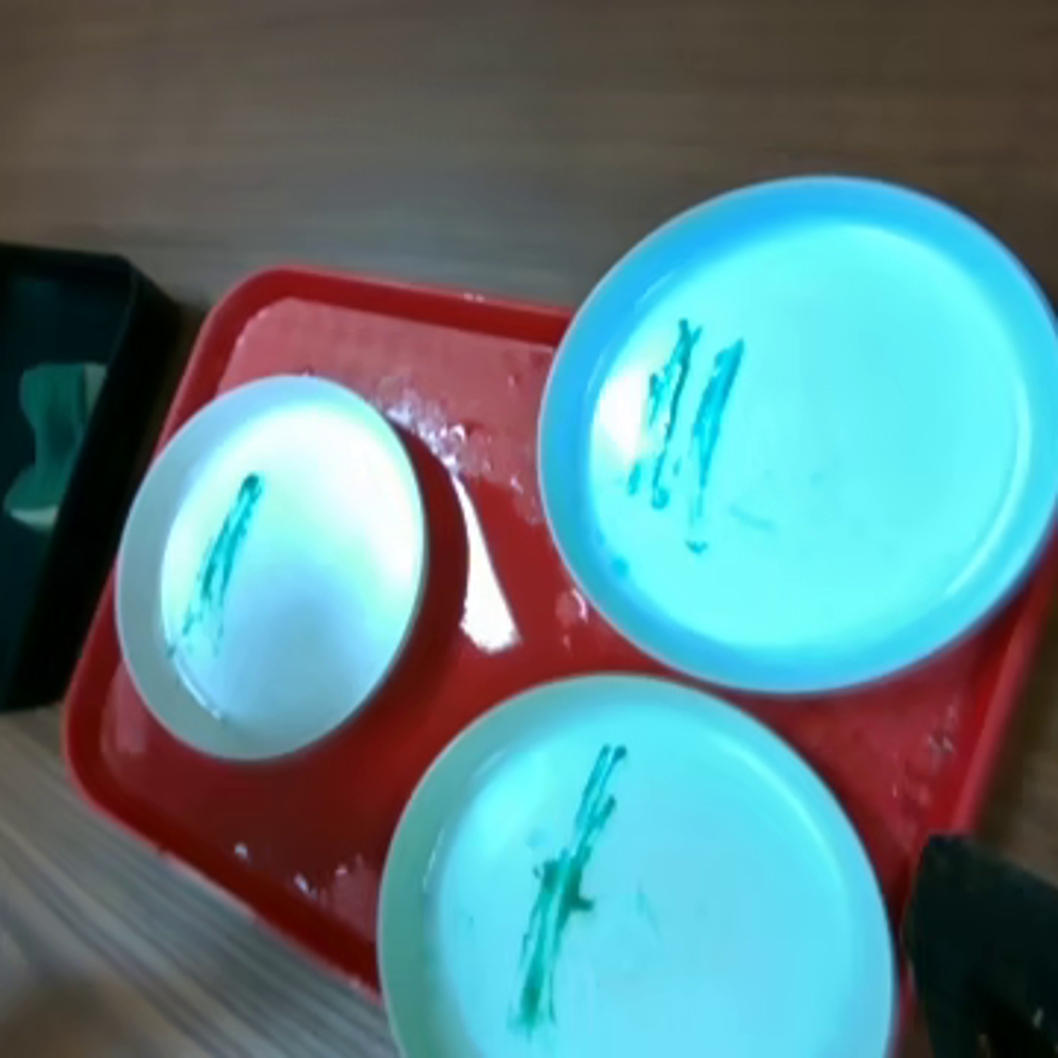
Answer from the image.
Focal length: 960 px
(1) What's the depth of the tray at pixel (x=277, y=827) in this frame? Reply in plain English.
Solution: Roughly 44.3 centimeters from the viewpoint.
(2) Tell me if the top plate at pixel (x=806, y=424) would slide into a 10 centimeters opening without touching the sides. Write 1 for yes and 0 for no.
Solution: 0
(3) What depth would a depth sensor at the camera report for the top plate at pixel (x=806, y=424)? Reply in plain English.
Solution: I'd estimate 35.2 centimeters.
